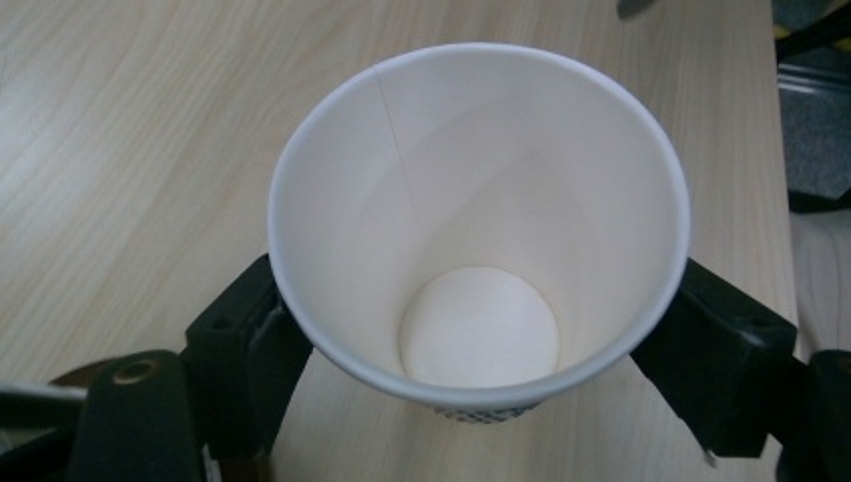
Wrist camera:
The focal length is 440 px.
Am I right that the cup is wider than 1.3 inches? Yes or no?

yes

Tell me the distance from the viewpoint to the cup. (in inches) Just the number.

4.7

